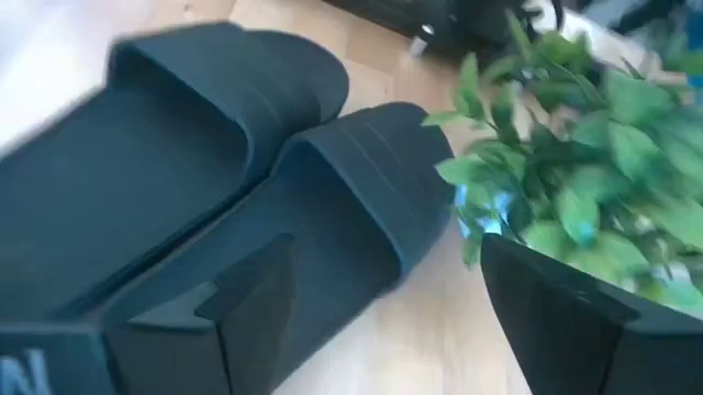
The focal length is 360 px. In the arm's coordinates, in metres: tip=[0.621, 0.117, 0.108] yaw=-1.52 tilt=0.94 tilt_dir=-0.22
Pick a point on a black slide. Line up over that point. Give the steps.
Black slide: at (152, 157)
Spot straight below the gripper: (315, 312)
Error right in the picture ≈ -0.084 m
Error up in the picture ≈ 0.052 m
Picture right, in the arm's axes = (cos(yaw), sin(yaw)) = (cos(-1.52), sin(-1.52)) = (0.051, -0.999)
Picture up, in the arm's axes = (-sin(yaw), cos(yaw)) = (0.999, 0.051)
Move = error right × picture right + error up × picture up = -0.084 × (0.051, -0.999) + 0.052 × (0.999, 0.051) = (0.048, 0.087) m
New position = tip + move = (0.621, 0.117) + (0.048, 0.087) = (0.669, 0.204) m
Length of the move = √(0.048² + 0.087²) = 0.099 m
Already lined up (within 0.02 m)? 0.099 ≥ 0.02, so no
